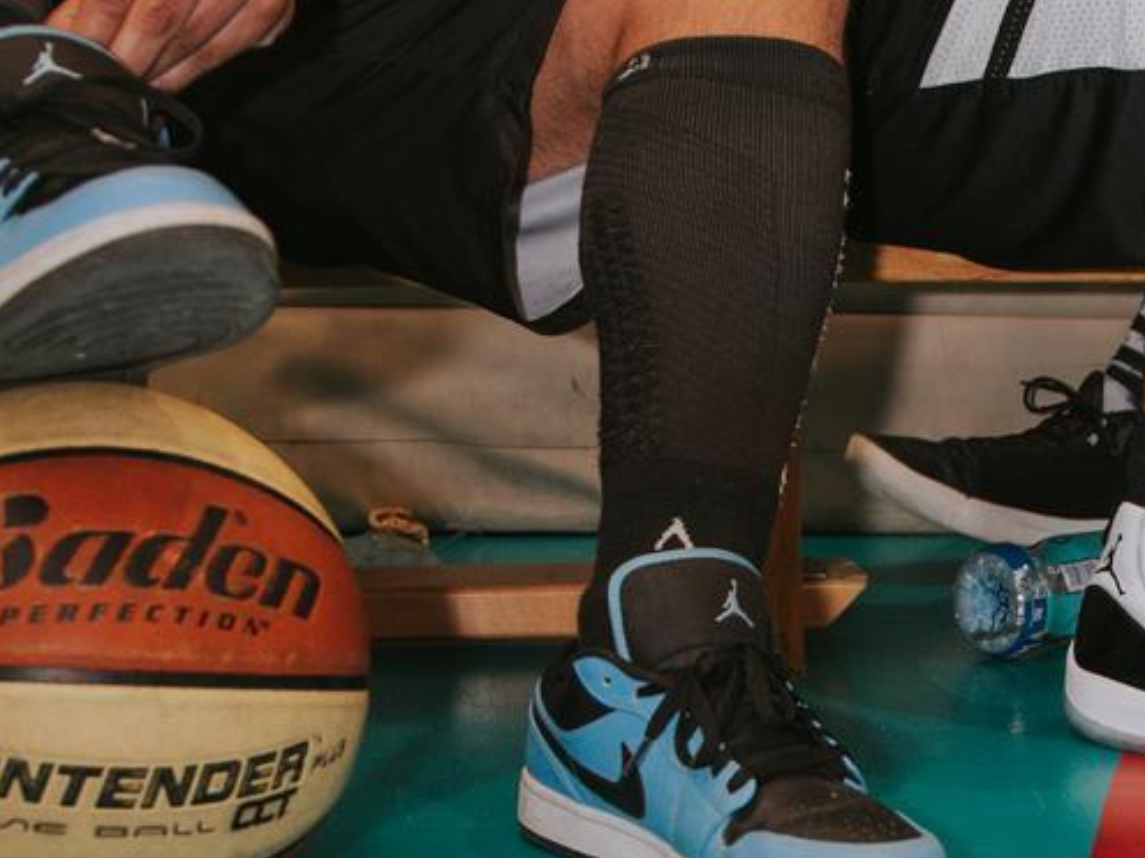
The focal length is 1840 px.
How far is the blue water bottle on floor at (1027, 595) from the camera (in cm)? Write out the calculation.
Opposite edges: (952, 588), (1087, 587)
Actual span ≈ 13.9 cm
Span in pixels = √((1087 - 952)² + (588 - 587)²) = 135 px
Distance from the camera = focal length × actual span / span in pixels = 1840 × 13.9 / 135 = 189.5 cm
